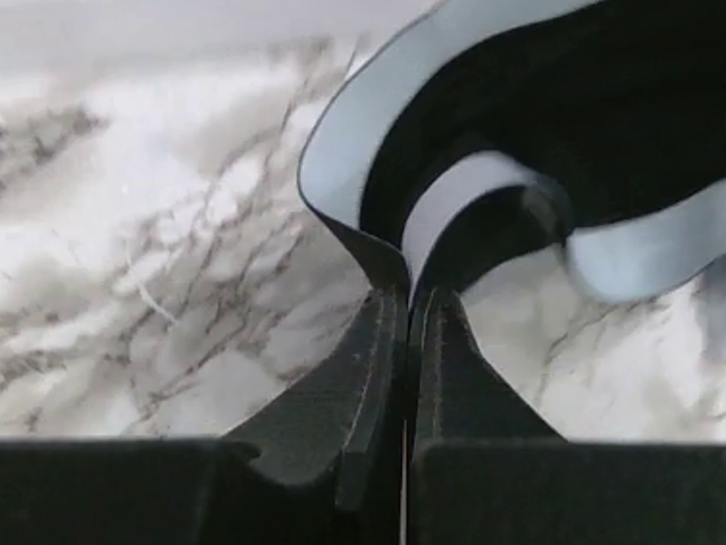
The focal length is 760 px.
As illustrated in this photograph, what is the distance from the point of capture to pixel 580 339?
1.186 feet

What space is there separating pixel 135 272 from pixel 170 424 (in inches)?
2.32

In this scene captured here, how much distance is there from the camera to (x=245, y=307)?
31.2 cm

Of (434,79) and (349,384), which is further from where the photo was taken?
(434,79)

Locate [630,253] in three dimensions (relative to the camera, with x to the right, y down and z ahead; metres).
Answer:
(0.067, -0.005, 0.182)

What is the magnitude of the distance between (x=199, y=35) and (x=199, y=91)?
24 millimetres

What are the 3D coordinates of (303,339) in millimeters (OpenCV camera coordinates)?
(-24, 27, 318)

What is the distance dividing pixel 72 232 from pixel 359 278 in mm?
113

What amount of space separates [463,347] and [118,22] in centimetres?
25.5

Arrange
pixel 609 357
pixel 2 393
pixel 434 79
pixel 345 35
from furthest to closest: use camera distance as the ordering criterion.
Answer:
pixel 609 357
pixel 345 35
pixel 2 393
pixel 434 79

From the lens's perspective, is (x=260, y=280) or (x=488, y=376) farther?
(x=260, y=280)

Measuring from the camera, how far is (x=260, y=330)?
313 millimetres

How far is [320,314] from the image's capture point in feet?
1.054

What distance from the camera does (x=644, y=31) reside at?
6.58 inches

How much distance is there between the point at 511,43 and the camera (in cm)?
16.5

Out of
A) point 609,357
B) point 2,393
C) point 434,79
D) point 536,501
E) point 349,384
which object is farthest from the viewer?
point 609,357

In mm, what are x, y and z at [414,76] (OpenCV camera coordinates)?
(11, -43, 164)

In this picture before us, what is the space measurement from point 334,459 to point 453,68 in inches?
4.55

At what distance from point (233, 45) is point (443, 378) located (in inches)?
10.23

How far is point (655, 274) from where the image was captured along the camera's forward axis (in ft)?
0.602

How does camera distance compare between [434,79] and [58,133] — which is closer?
[434,79]

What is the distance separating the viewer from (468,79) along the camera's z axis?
0.555 feet

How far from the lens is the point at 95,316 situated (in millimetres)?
293
